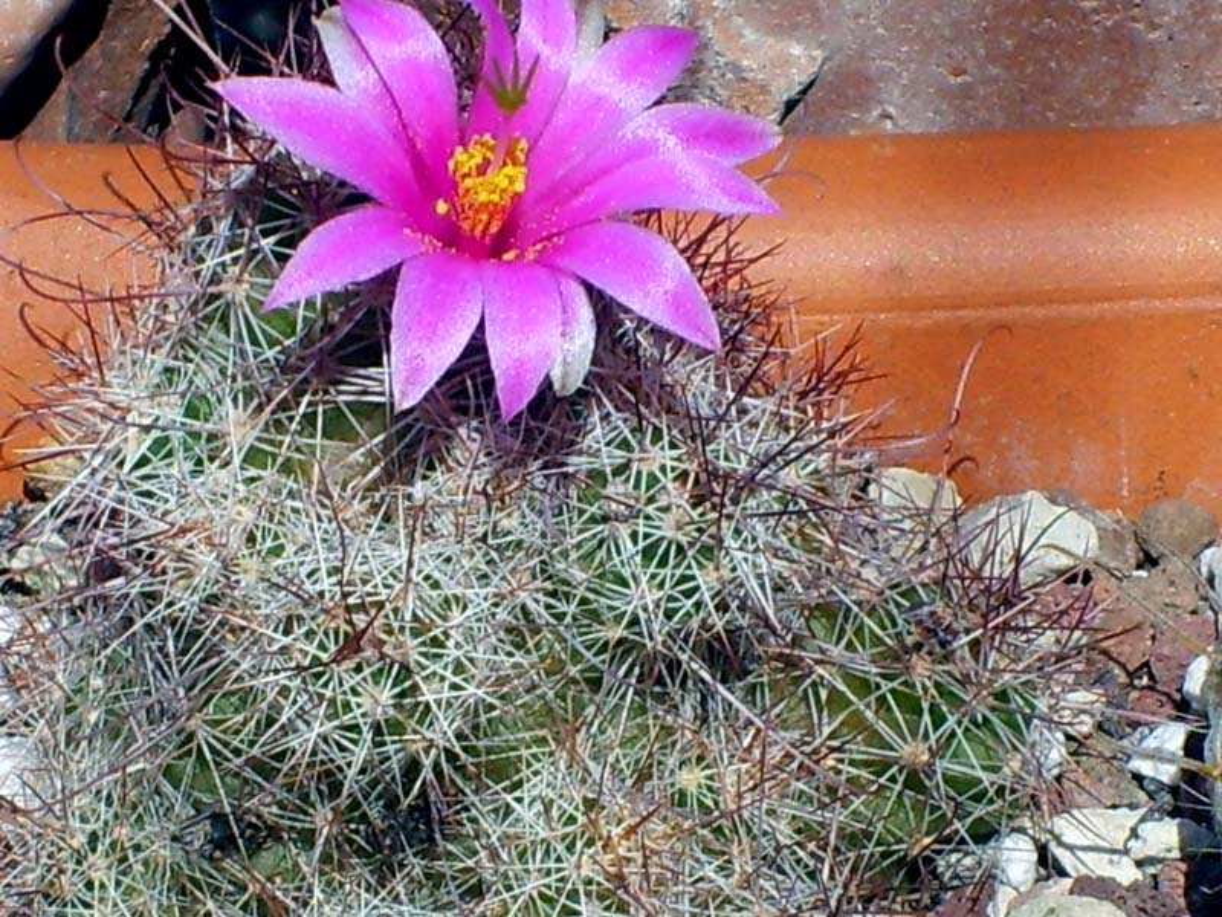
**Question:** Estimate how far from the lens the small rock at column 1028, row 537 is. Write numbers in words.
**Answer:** Twenty-six centimetres.

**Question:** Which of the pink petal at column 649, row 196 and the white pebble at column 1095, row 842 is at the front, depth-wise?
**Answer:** The pink petal.

